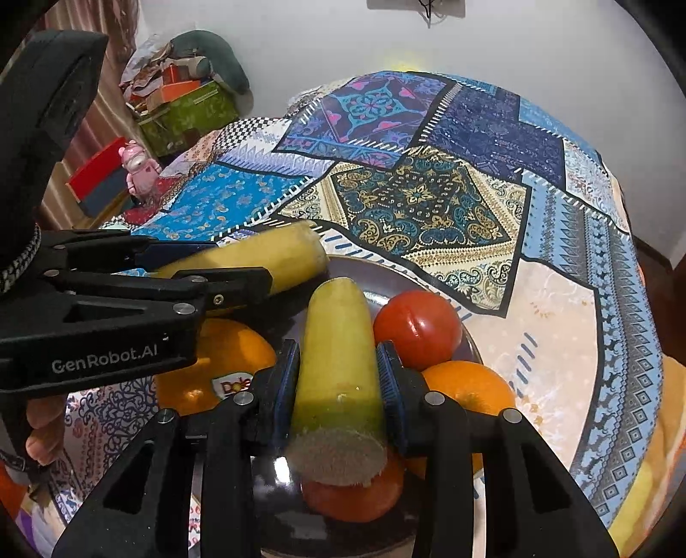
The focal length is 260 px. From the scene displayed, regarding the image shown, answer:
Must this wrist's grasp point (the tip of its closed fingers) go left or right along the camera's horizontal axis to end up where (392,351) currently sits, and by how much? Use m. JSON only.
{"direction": "right", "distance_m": 0.022}

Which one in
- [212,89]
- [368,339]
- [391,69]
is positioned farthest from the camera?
[212,89]

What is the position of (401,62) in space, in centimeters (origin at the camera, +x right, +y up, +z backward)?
(28.9, 96.8, -83.1)

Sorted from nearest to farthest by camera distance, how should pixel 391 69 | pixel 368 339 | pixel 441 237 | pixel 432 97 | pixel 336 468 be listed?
pixel 336 468
pixel 368 339
pixel 441 237
pixel 432 97
pixel 391 69

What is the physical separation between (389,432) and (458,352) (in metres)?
0.087

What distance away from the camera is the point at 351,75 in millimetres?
961

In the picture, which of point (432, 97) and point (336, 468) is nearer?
point (336, 468)

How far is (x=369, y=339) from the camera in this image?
0.110 meters

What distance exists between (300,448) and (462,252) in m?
0.193

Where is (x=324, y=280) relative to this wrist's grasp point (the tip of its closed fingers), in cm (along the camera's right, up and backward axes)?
(-0.9, 3.9, -4.9)

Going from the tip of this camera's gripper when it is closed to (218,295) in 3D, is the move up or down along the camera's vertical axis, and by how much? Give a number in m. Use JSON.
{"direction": "up", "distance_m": 0.032}

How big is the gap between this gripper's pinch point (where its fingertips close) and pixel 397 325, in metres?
0.034

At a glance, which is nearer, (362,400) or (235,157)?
(362,400)

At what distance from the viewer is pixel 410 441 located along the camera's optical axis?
2.44 inches

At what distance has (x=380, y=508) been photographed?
0.082 m

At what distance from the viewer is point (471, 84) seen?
35.0 cm

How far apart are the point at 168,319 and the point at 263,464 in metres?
0.109

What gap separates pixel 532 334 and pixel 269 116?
160.6 centimetres

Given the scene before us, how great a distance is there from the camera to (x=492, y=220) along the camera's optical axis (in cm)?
22.3

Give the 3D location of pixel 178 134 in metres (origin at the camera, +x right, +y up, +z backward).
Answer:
(-0.801, 0.759, -1.014)

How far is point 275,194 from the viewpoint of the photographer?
298 mm

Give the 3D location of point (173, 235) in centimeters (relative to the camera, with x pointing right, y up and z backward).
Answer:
(-18.0, 5.5, -25.3)

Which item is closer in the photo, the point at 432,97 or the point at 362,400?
the point at 362,400

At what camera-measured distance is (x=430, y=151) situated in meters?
0.272

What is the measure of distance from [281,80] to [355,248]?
1.382m

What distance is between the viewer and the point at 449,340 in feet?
0.407

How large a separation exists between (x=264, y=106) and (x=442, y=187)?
1449mm
